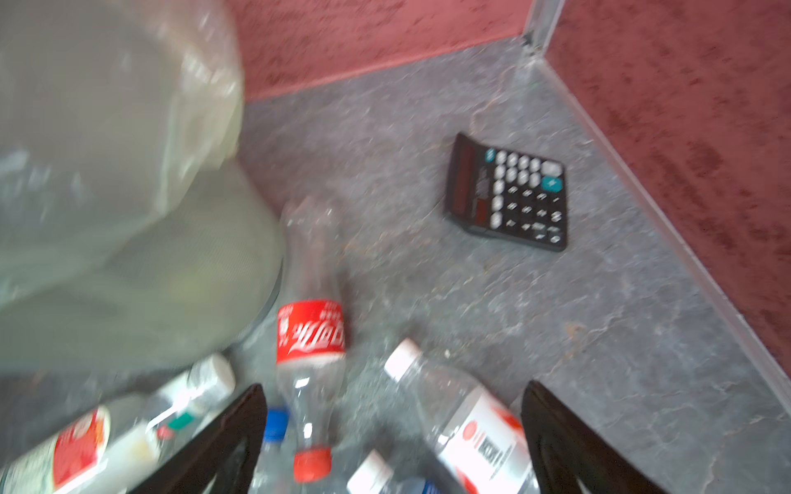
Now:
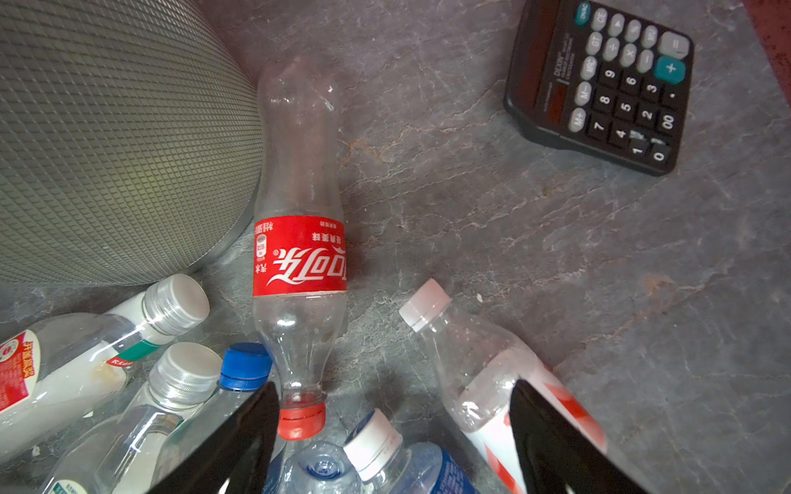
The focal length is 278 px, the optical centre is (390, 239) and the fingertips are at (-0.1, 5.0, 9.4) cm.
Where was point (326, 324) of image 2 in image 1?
[330, 385]
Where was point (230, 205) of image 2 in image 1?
[258, 296]
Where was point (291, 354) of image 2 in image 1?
[304, 409]
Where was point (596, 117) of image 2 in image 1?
[508, 217]
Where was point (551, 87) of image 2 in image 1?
[475, 201]
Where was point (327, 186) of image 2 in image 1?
[329, 277]
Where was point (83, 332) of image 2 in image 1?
[137, 410]
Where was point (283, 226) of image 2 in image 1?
[299, 309]
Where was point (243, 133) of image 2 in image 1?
[268, 244]
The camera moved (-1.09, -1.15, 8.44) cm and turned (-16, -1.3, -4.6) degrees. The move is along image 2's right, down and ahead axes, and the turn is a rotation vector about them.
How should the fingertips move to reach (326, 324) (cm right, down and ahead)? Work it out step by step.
Same point in image 1: (330, 385)
Lens distortion: small, but non-square pixels can throw off triangulation
Estimated depth ≈ 17.9 cm
Right of the camera ≈ -4.1 cm
Down from the camera ≈ 5.1 cm
Offset = (right, down, depth) - fingertips = (-4.1, 5.1, 17.9) - (-0.1, 5.0, 9.4) = (-4.0, 0.1, 8.5) cm
Would closing now pinch that exact spot? no
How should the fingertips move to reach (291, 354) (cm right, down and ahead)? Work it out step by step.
Same point in image 1: (304, 409)
Lens distortion: small, but non-square pixels can throw off triangulation
Estimated depth ≈ 17.4 cm
Right of the camera ≈ -6.2 cm
Down from the camera ≈ 6.7 cm
Offset = (right, down, depth) - fingertips = (-6.2, 6.7, 17.4) - (-0.1, 5.0, 9.4) = (-6.1, 1.7, 8.0) cm
Would closing now pinch that exact spot? no
